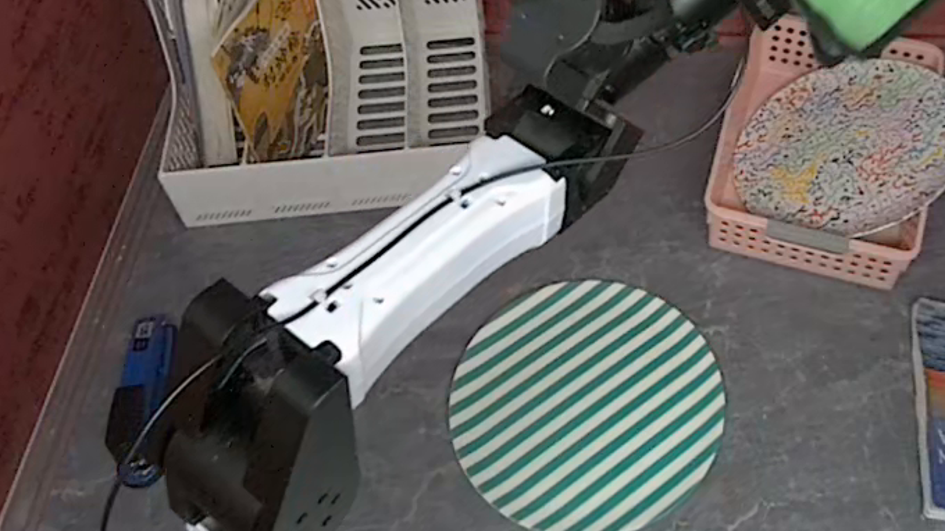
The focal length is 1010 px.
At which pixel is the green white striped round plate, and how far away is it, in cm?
(581, 409), 92.8 cm
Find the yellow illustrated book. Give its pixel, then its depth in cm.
(275, 59), 100.4 cm
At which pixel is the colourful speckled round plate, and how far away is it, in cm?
(842, 146), 107.4 cm
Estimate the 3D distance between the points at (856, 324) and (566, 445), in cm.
30.9
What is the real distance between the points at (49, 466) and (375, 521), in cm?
32.6
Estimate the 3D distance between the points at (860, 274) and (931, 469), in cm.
19.8
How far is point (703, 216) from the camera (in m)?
0.999
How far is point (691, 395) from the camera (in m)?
0.938
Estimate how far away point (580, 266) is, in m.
1.034
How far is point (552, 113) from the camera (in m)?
0.628
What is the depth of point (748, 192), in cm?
107.8
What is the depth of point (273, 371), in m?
0.527
